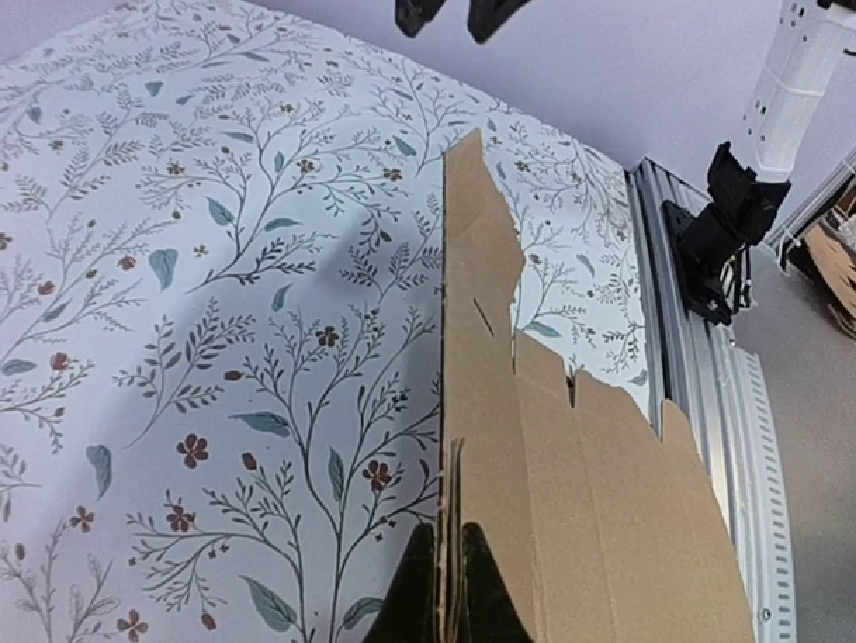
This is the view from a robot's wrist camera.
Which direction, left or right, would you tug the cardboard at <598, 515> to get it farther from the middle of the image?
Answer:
Right.
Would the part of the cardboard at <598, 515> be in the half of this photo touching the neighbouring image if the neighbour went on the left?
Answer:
No.
